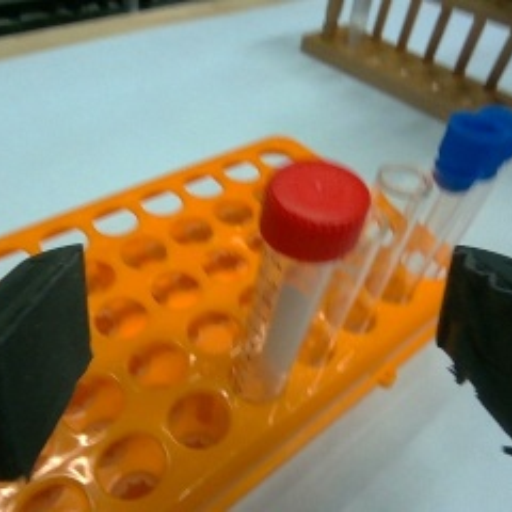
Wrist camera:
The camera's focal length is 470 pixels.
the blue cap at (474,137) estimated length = 0.02 m
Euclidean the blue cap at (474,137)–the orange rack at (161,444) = 0.12 m
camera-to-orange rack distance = 0.13 m
